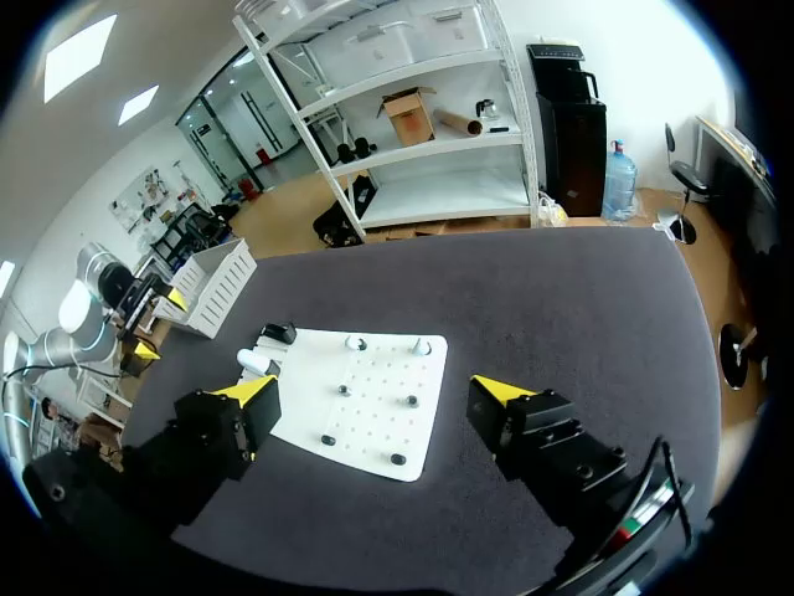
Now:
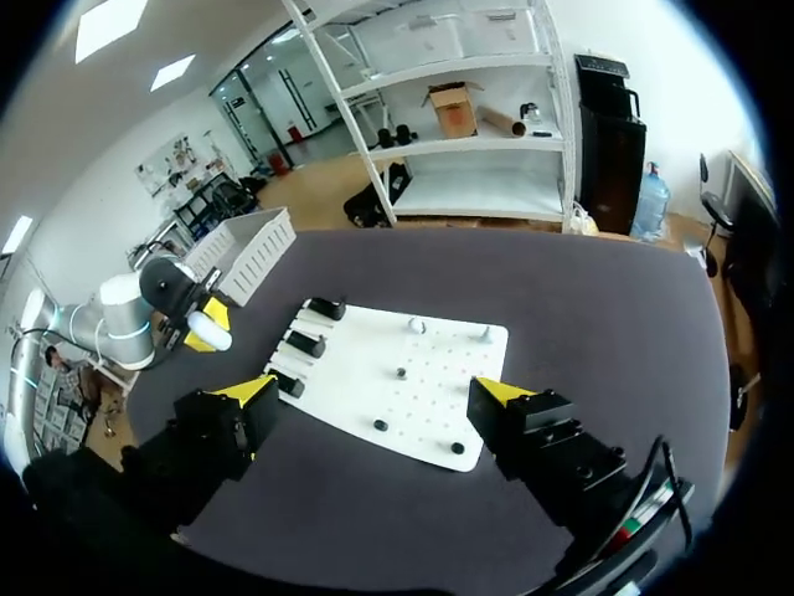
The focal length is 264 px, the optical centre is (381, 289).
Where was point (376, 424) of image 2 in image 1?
[323, 439]
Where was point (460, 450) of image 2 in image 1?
[401, 461]
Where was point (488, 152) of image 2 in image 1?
[448, 154]
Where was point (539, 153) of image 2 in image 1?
[499, 148]
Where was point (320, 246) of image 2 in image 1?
[278, 273]
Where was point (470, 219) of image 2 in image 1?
[438, 223]
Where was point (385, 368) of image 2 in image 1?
[330, 386]
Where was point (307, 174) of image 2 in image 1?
[277, 196]
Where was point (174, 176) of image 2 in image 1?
[147, 210]
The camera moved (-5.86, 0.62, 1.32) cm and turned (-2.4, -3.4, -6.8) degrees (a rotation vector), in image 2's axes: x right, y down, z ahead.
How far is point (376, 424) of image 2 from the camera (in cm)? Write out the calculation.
Same point in image 1: (323, 439)
Lens distortion: too large to triangulate
Estimated depth ≈ 23.4 cm
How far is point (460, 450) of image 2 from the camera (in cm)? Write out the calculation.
Same point in image 1: (401, 461)
Lens distortion: too large to triangulate
Estimated depth ≈ 19.3 cm
